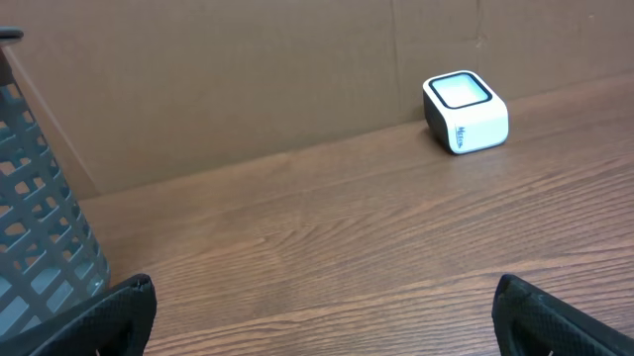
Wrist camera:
Q: Find a cardboard wall and give the pixel.
A: (248, 79)
Q: Would the point at (162, 265) be more than 0.9 m from the camera in this shot?
A: nope
